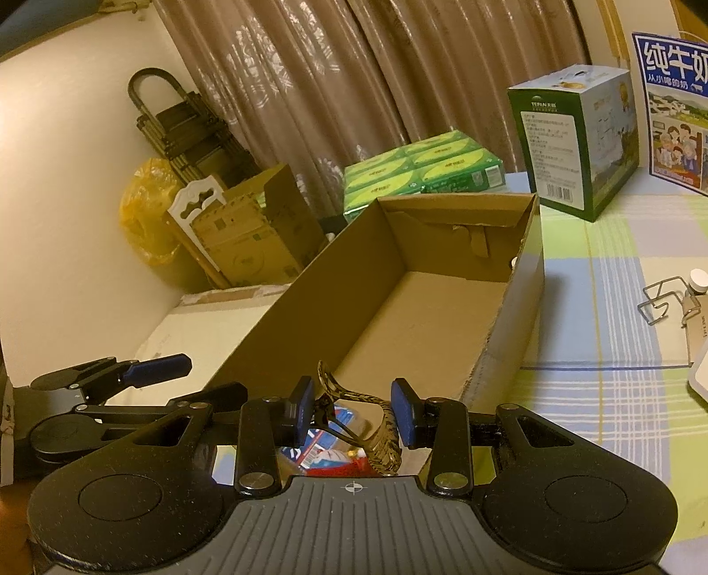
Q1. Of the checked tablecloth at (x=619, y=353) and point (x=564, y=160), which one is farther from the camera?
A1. Point (x=564, y=160)

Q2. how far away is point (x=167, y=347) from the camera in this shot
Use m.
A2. 1.250 m

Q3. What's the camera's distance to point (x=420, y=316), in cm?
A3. 41.7 cm

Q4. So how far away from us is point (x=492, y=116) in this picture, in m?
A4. 1.156 m

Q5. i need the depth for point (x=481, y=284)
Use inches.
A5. 16.1 in

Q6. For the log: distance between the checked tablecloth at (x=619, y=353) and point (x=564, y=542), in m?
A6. 0.326 m

